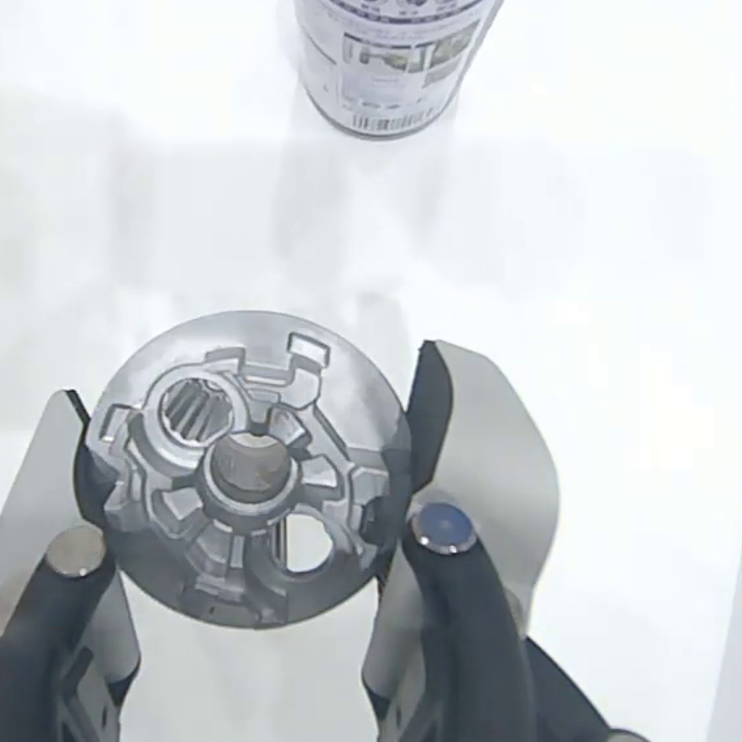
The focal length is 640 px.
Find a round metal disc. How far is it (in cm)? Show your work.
Pixel: (246, 429)
Endpoints: (248, 311), (248, 626)
Size in the image = 626 - 311 = 315 px
True size ~ 5.2 cm
Depth = focal length * true size / size in the image = 640 * 5.2 / 315 = 10.6 cm
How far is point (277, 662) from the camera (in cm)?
19.6
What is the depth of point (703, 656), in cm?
18.4
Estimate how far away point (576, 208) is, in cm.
17.5
